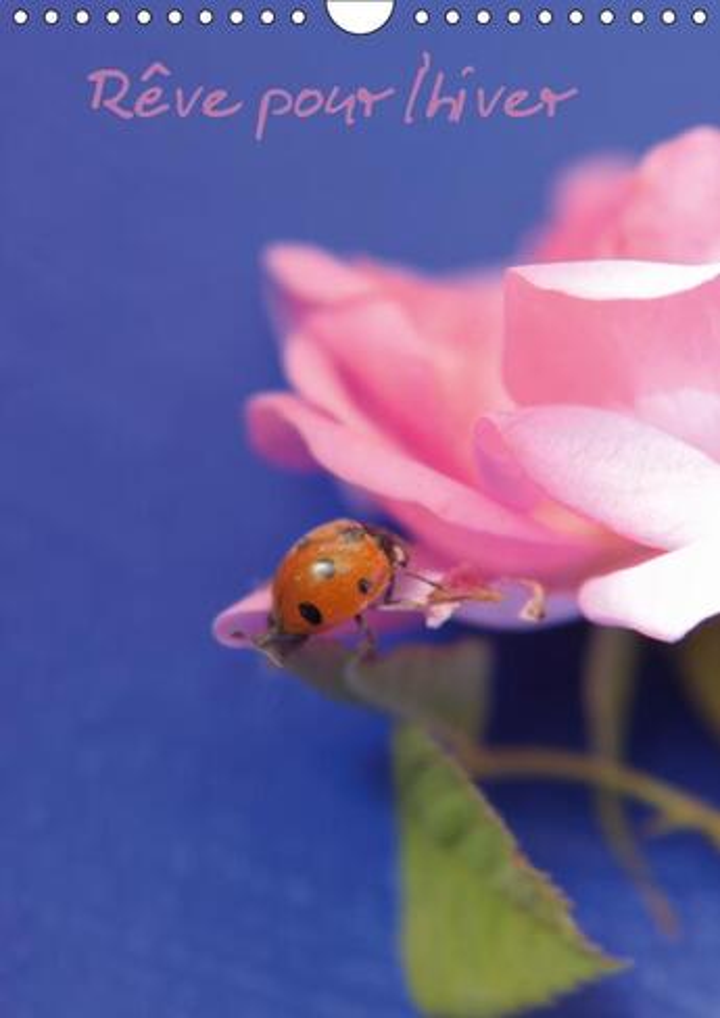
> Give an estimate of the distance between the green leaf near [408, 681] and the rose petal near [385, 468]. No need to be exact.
19 millimetres.
